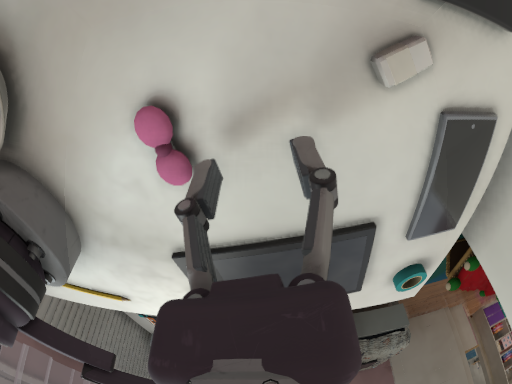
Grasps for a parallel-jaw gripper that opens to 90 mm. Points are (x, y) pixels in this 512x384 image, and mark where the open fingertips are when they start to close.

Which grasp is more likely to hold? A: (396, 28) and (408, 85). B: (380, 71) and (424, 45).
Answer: A

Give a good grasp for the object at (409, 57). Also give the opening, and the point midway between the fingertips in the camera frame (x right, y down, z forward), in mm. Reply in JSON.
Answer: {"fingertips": [[386, 28], [409, 88]], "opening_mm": 43, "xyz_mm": [88, -81, 116]}

